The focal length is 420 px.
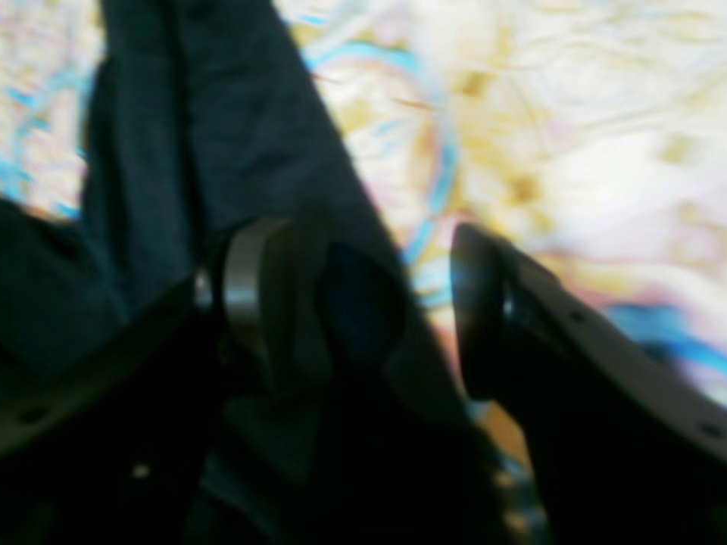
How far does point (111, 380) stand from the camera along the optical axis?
6.2 centimetres

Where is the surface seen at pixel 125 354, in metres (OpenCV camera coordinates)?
(-0.039, 0.013, 0.067)

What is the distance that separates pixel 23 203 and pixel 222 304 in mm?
195

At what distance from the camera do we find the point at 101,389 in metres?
0.059

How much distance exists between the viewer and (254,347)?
0.279ft

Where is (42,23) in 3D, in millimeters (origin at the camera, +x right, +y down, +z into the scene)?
(-174, -135, 224)

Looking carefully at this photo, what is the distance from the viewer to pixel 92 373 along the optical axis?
6.3 centimetres

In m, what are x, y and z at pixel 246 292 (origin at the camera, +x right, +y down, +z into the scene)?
(-0.023, 0.004, 0.082)

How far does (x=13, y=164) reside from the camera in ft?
0.764

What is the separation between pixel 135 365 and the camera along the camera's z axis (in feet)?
0.213

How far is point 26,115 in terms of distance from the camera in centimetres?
23.0

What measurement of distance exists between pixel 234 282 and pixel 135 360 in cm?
2.3

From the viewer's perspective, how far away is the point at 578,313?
73mm

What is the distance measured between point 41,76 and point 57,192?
0.076 m

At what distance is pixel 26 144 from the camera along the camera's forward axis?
0.752 ft
